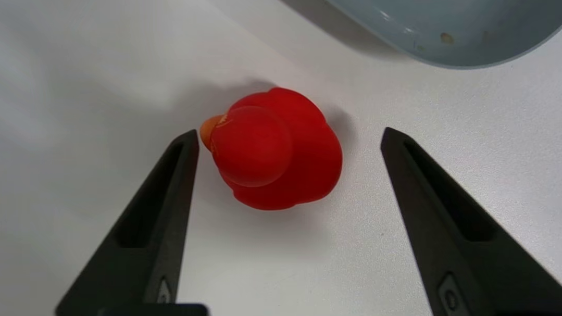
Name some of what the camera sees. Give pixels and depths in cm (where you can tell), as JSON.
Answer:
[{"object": "duck", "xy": [276, 149]}, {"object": "grey plate", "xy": [451, 12], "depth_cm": 14.2}]

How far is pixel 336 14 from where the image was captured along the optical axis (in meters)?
0.144

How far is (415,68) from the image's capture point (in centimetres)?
14.7

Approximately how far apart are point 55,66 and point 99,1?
3.5cm

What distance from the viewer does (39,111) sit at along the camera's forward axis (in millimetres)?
148

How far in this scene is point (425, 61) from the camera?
0.125m

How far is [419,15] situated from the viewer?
0.465 ft

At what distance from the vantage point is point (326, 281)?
15.6cm

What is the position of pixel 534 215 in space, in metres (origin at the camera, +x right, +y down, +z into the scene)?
(0.113, 0.026, 0.153)

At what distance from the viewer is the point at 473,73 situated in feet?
0.482

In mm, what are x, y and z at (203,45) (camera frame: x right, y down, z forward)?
(-34, -49, 146)

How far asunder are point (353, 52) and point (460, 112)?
0.054 m

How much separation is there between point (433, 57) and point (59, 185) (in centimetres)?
17.2

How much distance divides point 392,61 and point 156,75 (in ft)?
0.339

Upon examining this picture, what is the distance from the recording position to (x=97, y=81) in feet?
0.482
